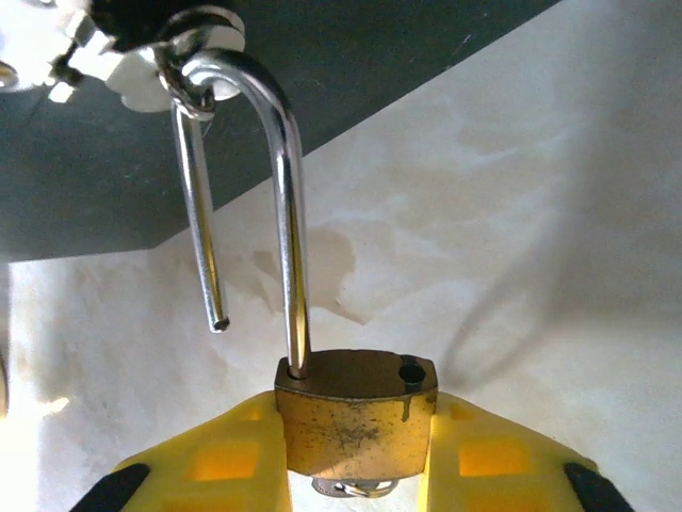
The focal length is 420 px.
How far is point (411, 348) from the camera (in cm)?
11.0
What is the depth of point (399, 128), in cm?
10.5
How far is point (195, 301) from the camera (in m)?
0.160
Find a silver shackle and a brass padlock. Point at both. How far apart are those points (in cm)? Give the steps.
Silver shackle: pixel (209, 68), depth ≈ 6.3 cm
Brass padlock: pixel (356, 418), depth ≈ 7.7 cm
Difference across the image ≈ 6.2 cm
Depth difference = 7.7 - 6.3 = 1.4 cm
Distance = √(difference across the image² + depth difference²) = √(6.2² + 1.4²) = 6.4 cm
